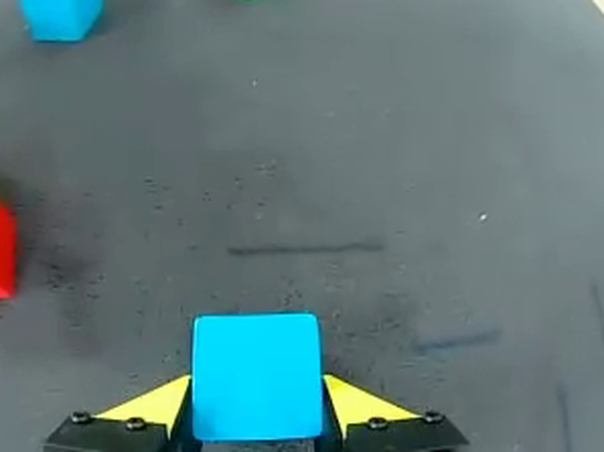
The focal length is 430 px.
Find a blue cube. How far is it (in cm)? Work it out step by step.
Position in the image: (256, 363)
Endpoints: (193, 378), (321, 378)
Apparent size = 321 − 193 = 128 px
Physical size ≈ 3.0 cm
Distance = focal length × physical size / apparent size = 430 × 3.0 / 128 = 10.1 cm
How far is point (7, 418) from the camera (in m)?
0.107
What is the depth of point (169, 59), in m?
0.178
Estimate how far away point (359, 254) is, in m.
0.144
